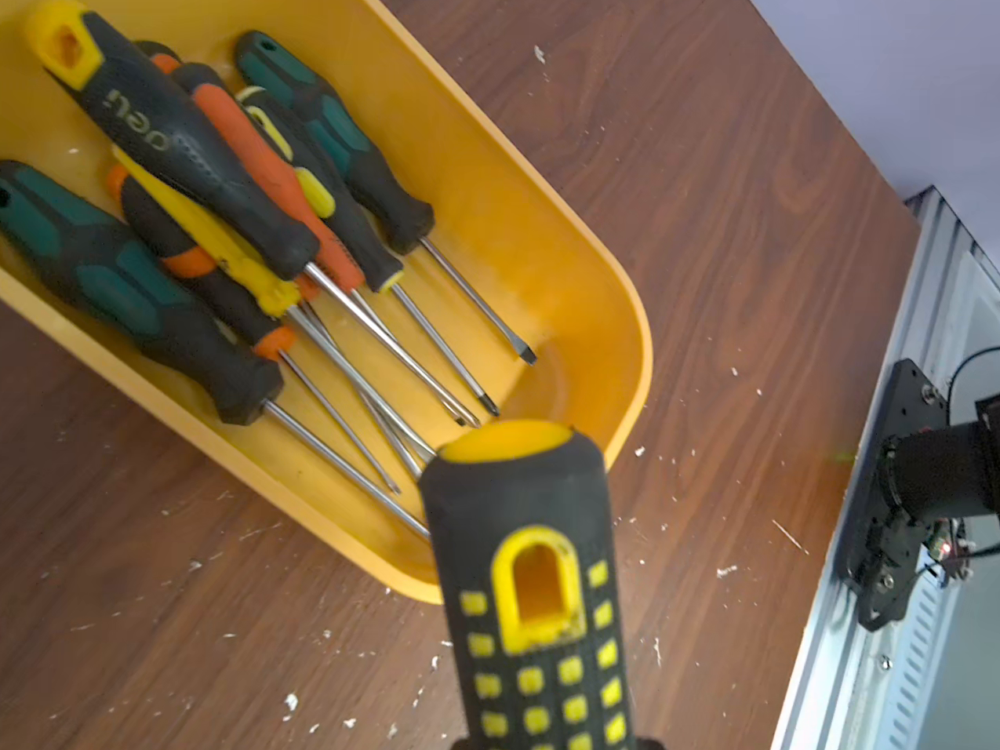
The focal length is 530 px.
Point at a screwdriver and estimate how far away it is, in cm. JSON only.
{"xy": [538, 656], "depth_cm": 6.5}
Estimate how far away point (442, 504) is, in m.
0.063
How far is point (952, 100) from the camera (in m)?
0.464
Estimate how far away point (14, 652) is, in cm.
17.8
